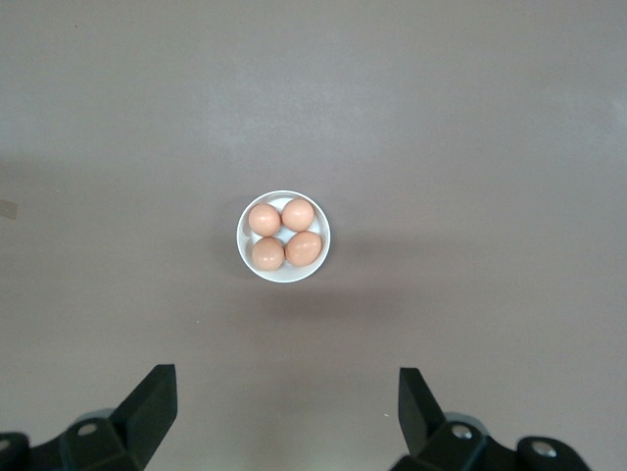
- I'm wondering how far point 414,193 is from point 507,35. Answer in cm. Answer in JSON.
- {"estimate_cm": 23.5}
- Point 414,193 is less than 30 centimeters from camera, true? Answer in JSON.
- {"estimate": false}
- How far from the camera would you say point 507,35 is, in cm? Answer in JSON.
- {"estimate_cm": 48.9}
